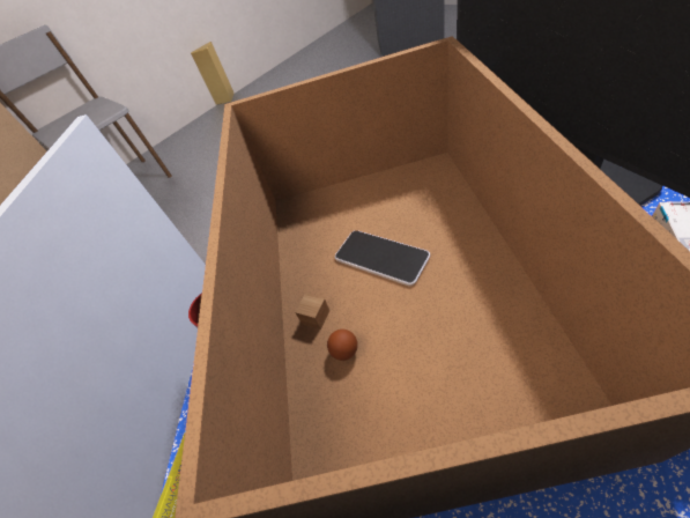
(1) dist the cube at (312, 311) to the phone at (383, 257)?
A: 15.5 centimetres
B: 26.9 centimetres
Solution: A
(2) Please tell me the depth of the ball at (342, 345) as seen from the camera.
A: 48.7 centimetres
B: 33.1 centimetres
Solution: A
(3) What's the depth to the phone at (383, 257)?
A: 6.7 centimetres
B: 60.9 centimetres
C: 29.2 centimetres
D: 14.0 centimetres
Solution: B
